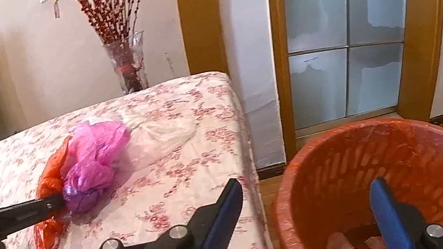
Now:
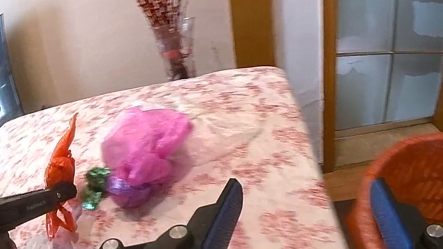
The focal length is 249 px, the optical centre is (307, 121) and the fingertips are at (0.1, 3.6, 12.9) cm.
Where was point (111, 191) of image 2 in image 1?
[65, 198]
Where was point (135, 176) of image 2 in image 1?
[81, 182]
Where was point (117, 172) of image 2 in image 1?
[69, 181]
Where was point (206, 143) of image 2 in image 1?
[146, 149]
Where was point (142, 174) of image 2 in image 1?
[87, 180]
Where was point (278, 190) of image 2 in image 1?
[203, 186]
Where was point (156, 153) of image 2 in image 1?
[99, 161]
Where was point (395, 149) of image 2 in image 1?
[323, 138]
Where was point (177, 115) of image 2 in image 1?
[118, 125]
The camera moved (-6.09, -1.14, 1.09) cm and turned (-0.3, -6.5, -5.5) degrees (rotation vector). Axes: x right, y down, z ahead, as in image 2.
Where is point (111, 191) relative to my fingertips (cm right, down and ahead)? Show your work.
In image 1: (65, 198)
Lens distortion: too large to triangulate
Estimated depth ~ 19.0 cm
Right of the camera ~ -20.1 cm
Down from the camera ~ 7.2 cm
Offset = (right, down, depth) - fingertips = (-20.1, 7.2, 19.0) - (0.1, 3.6, 12.9) = (-20.2, 3.6, 6.1) cm
Would the fingertips close on that exact spot? no
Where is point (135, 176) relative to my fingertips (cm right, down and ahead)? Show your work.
In image 1: (81, 182)
Lens distortion: too large to triangulate
Estimated depth ~ 20.1 cm
Right of the camera ~ -17.1 cm
Down from the camera ~ 5.4 cm
Offset = (right, down, depth) - fingertips = (-17.1, 5.4, 20.1) - (0.1, 3.6, 12.9) = (-17.2, 1.8, 7.2) cm
Would the fingertips close on that exact spot? no
